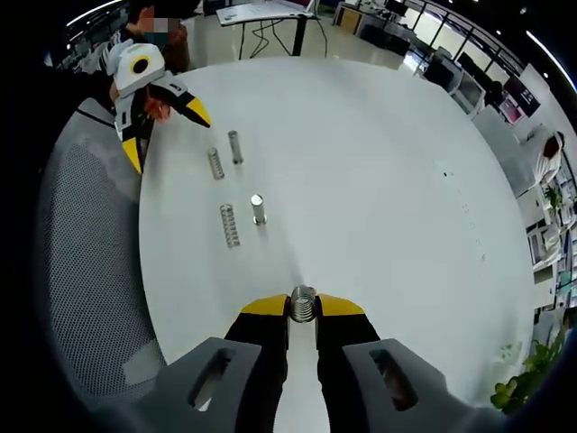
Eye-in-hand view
The depth of the surface at (187, 75) minus the depth of the surface at (169, 317) comes out to 19.1 cm.
In this image, the depth of the surface at (327, 186) is roughly 26.9 cm.
Between the surface at (356, 139) and the surface at (169, 347), the greater distance from the camera belongs to the surface at (356, 139).
The 3D distance between the surface at (329, 271) and the surface at (212, 316) comes to 15.2 cm.
Looking through the camera, the surface at (212, 316) is about 18.4 cm away.
